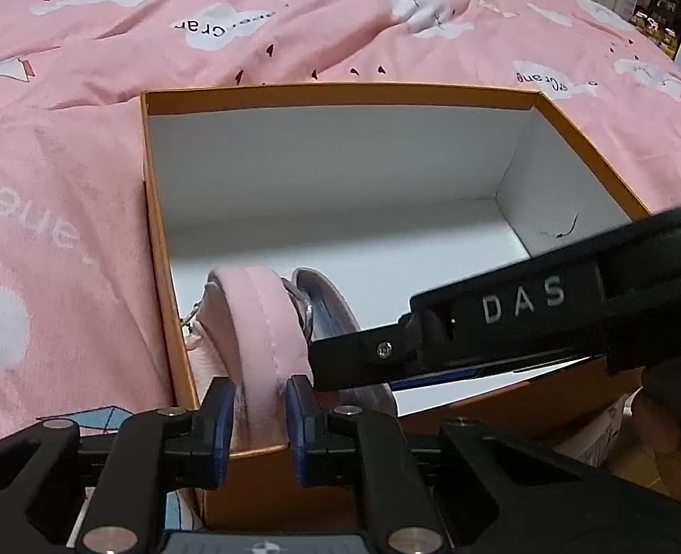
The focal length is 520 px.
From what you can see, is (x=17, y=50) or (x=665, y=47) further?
(x=665, y=47)

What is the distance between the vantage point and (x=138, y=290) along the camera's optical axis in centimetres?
25.5

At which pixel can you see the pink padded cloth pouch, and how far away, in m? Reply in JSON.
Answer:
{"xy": [255, 329], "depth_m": 0.172}

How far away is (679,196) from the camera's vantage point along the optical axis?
395 millimetres

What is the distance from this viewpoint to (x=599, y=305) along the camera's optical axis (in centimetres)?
10.4

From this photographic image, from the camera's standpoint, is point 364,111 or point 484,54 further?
point 484,54

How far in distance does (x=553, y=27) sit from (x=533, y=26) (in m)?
0.067

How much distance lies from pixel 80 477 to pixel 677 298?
4.80 inches

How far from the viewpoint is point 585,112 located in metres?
0.656

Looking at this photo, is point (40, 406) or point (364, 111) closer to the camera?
point (40, 406)

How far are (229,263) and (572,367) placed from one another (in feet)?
0.763

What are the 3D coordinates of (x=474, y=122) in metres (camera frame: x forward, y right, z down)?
(0.375, 0.104, -0.116)

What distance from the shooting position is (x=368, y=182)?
388mm

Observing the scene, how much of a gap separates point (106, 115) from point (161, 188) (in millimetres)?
74

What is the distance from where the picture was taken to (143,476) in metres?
0.074

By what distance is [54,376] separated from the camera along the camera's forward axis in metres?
0.179

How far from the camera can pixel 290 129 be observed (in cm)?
32.5

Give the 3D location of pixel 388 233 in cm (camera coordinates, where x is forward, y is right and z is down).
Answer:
(40.3, 3.7, -3.4)
